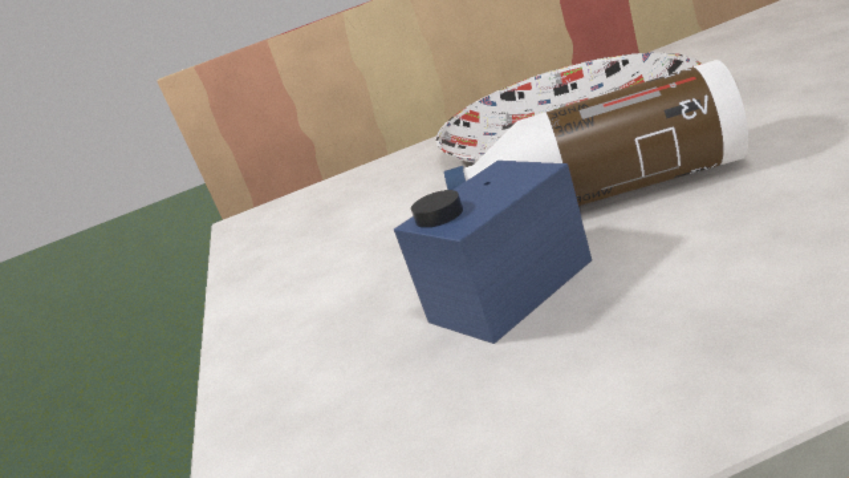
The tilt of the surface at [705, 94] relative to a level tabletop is 47 degrees.
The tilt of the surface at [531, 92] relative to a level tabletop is 30 degrees.
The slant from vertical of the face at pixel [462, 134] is 61 degrees.
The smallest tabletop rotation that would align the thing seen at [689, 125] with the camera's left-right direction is 1 degree.
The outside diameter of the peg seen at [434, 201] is 26 mm.
